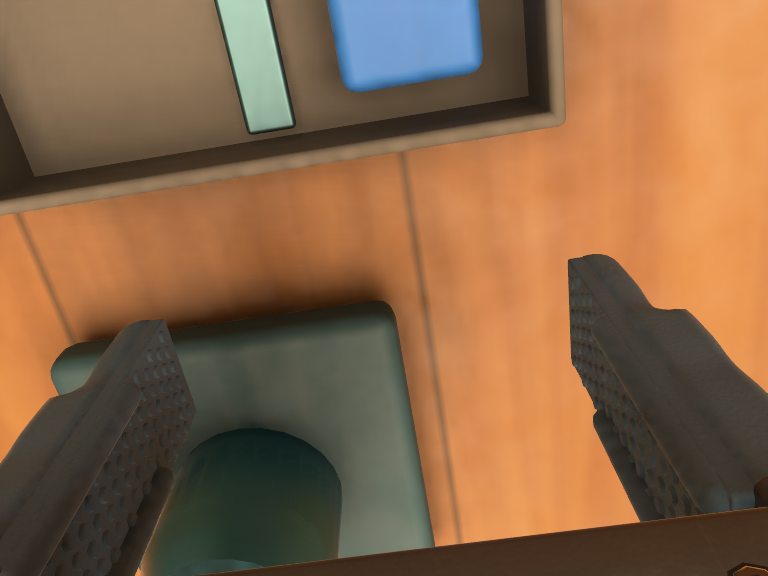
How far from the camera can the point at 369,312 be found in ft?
0.624

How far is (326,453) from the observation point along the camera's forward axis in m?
0.206

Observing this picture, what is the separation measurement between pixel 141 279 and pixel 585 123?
0.146 meters

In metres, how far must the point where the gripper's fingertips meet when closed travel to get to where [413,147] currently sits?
0.048

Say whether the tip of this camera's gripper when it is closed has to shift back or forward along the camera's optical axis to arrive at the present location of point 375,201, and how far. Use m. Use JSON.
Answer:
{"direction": "forward", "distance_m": 0.040}

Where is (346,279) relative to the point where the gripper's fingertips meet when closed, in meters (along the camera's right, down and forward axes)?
(-0.009, -0.015, 0.051)

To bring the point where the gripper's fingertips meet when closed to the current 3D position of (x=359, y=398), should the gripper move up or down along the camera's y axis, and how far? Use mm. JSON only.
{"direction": "down", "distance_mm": 22}

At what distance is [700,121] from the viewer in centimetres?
18.3

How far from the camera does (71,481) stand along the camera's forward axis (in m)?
0.101

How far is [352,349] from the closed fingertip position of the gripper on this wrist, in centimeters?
3.7

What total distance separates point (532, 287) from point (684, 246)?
0.161 feet

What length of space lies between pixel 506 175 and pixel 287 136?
66 millimetres

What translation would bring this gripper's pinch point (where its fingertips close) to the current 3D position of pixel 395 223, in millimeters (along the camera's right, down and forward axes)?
(7, -32, 43)

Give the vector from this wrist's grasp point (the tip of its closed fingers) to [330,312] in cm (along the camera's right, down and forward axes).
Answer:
(-1.3, -0.5, 4.1)

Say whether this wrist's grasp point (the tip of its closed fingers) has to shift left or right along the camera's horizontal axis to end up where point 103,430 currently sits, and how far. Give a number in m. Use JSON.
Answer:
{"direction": "left", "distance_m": 0.047}

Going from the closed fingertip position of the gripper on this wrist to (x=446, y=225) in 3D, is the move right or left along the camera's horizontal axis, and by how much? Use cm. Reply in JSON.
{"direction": "right", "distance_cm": 2.3}

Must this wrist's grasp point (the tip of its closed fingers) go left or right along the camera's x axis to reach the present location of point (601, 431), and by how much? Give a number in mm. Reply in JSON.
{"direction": "right", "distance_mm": 46}

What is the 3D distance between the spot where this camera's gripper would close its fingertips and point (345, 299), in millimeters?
56

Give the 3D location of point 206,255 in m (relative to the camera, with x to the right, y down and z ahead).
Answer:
(-0.057, -0.010, 0.201)

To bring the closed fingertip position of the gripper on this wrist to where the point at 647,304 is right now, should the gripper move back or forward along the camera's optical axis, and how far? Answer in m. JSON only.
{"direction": "back", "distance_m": 0.033}
